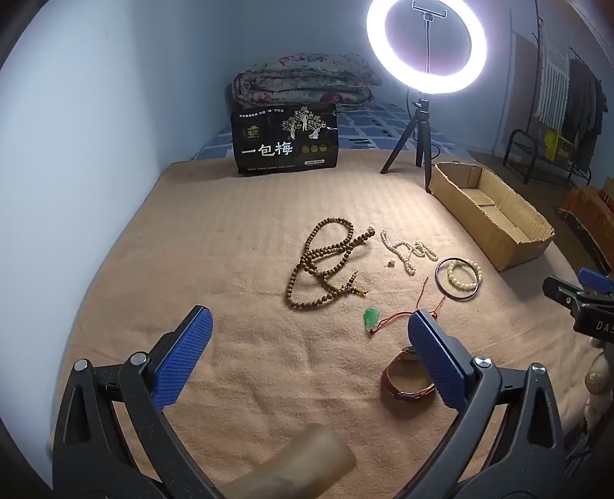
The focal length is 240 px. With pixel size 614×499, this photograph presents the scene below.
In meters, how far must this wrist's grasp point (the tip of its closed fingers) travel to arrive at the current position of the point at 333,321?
0.14

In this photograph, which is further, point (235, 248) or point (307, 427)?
point (235, 248)

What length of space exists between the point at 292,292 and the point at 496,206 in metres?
0.49

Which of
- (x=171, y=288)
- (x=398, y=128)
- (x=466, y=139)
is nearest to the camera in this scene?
(x=171, y=288)

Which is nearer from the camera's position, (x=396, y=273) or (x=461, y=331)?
(x=461, y=331)

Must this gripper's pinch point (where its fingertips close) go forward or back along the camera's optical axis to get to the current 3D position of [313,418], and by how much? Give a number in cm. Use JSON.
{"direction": "forward", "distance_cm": 4.6}

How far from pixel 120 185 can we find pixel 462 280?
0.66 m

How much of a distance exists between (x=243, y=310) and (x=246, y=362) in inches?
2.60

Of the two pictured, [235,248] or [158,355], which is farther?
[235,248]

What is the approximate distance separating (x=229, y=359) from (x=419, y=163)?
1.975 ft

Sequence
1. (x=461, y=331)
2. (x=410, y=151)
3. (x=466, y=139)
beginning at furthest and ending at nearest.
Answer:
1. (x=466, y=139)
2. (x=410, y=151)
3. (x=461, y=331)

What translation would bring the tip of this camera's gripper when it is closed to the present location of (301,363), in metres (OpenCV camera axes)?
(-0.006, 0.090, 0.091)

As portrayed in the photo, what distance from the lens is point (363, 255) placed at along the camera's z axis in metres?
0.33

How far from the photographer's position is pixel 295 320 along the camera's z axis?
0.26m

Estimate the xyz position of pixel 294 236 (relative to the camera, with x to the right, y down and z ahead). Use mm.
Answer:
(-21, -9, 363)

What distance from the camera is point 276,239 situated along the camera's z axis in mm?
357

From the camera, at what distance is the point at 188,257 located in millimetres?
333

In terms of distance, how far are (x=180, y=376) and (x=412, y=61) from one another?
55.0 centimetres

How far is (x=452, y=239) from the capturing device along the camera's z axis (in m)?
0.34

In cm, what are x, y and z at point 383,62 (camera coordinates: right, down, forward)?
(14.6, -34.7, 34.2)

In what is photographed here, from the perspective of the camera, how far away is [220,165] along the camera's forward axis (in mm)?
567

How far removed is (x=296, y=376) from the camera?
0.21 meters

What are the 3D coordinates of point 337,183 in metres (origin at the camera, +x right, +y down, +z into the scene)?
(0.062, -0.122, 0.479)

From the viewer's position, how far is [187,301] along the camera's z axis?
10.82 inches

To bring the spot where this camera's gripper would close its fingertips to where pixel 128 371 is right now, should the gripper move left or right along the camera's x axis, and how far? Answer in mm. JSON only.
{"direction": "left", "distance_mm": 61}

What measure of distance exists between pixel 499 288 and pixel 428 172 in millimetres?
291

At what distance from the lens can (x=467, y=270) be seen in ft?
0.96
